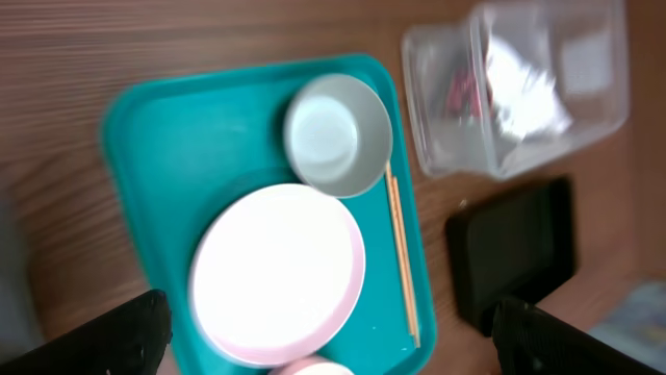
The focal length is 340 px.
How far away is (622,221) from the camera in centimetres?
75.3

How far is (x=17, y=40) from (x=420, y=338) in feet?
1.71

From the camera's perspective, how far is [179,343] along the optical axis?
1.016 ft

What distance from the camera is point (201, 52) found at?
311mm

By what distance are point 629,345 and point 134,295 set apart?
1.15 meters

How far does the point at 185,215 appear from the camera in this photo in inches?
12.24

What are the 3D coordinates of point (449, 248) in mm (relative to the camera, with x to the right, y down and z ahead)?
(166, 86, 486)

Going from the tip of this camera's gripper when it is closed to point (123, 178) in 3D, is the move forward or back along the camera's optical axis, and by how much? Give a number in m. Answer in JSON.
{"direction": "forward", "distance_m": 0.183}

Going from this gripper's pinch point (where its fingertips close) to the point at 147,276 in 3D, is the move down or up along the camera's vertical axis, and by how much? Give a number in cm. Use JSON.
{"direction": "down", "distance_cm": 4.5}

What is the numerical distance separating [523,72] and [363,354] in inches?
17.67

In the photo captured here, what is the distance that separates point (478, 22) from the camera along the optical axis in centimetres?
33.5

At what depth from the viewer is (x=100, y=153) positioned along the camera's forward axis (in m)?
0.28

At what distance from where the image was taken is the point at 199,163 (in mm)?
314

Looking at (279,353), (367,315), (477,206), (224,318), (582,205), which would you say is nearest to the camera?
(224,318)

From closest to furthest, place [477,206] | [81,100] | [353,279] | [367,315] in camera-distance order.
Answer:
[81,100] < [353,279] < [367,315] < [477,206]

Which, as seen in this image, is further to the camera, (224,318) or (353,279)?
(353,279)

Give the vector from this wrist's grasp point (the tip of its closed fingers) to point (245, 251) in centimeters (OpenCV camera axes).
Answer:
(-8.6, 2.8, 23.6)

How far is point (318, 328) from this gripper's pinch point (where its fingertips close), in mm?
306

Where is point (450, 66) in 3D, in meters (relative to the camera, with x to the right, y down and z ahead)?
(0.154, -0.163, 0.447)

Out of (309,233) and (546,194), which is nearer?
(309,233)

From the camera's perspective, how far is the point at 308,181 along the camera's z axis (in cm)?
34.2

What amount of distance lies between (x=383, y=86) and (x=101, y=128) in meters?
0.29

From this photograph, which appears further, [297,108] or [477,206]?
[477,206]

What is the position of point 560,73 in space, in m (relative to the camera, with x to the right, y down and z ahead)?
(0.376, -0.191, 0.555)

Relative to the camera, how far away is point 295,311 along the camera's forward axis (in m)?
0.37

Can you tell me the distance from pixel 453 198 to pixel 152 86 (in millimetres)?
395

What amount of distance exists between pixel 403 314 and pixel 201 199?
297 mm
